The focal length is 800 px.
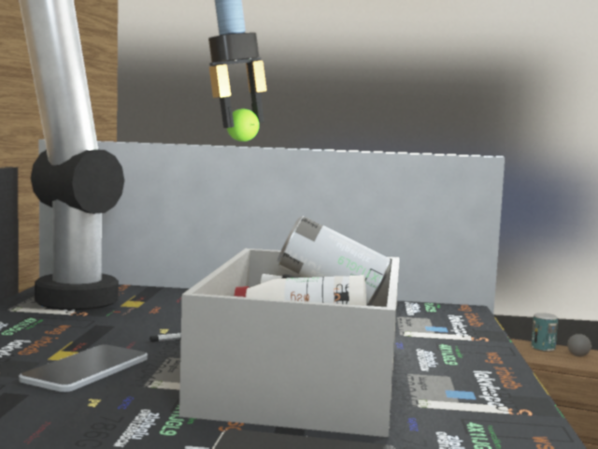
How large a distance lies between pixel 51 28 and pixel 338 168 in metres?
0.497

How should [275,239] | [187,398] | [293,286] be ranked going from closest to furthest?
[187,398] → [293,286] → [275,239]

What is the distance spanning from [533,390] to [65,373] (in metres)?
0.515

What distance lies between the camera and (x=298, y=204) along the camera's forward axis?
132.6 cm

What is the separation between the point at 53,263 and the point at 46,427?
0.515m

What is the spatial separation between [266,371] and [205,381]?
61 millimetres

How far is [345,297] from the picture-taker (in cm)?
83.4

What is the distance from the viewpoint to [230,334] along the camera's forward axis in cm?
74.9

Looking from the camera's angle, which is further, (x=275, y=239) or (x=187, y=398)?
(x=275, y=239)

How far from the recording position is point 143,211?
4.423ft

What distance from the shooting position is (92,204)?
1.166 m

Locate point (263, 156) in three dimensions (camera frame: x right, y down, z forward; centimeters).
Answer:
(-5.8, -11.3, 132.1)

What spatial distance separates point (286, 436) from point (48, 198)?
650 mm

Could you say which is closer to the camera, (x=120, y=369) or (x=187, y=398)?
(x=187, y=398)

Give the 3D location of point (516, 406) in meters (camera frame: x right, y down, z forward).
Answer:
(0.227, 0.190, 0.840)

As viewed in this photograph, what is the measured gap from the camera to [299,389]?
74.6 cm

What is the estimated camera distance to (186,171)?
4.377 feet

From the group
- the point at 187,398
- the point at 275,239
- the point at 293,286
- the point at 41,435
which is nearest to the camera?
the point at 41,435

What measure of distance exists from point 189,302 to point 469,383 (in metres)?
0.354

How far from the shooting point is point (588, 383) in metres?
2.346

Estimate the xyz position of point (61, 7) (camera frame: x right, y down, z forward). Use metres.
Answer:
(-0.334, -0.305, 1.107)

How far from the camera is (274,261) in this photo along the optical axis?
1035 millimetres
